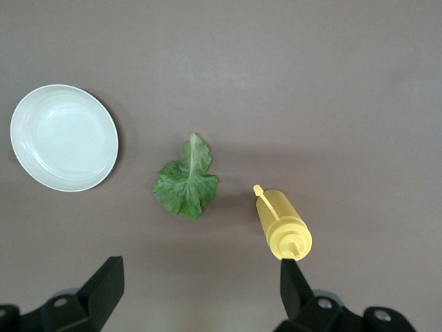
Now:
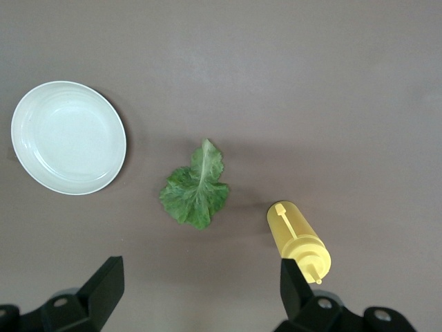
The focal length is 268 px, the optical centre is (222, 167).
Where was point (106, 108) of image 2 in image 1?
[98, 108]
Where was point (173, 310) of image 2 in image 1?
[171, 300]
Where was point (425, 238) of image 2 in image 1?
[410, 220]
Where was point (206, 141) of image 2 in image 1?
[192, 134]
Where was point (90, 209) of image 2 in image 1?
[88, 205]
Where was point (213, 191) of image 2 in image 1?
[202, 183]
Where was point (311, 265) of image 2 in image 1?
[293, 243]
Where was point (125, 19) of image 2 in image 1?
[112, 24]
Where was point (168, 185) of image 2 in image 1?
[159, 179]
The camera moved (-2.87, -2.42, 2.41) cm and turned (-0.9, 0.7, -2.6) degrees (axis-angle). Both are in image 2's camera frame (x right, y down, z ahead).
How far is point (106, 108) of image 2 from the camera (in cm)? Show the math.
Match in image 1: (98, 108)
Lens distortion: small
With the camera's turn undone = (98, 108) rotated by (0.9, -0.7, 2.6) degrees = (96, 98)
Parallax in x = 96 − 106 = -10 px
Pixels from centre = 96 − 222 = -126 px
Depth = (focal length × move right − pixels from centre × move ahead) / parallax = (268 × (-2.87) − (-126) × 2.41) / (-10) = (-769.16 − (-303.66)) / (-10) = -465.5 / (-10) = 46.5 cm
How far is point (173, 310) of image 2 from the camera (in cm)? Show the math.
Match in image 1: (171, 300)
Lens distortion: small
With the camera's turn undone = (171, 300) rotated by (0.9, -0.7, 2.6) degrees = (162, 293)
Parallax in y = 293 − 310 = -17 px
Pixels from centre = 293 − 167 = 126 px
Depth = (focal length × move down − pixels from centre × move ahead) / parallax = (268 × (-2.42) − 126 × 2.41) / (-17) = (-648.56 − 303.66) / (-17) = -952.22 / (-17) = 56.0 cm
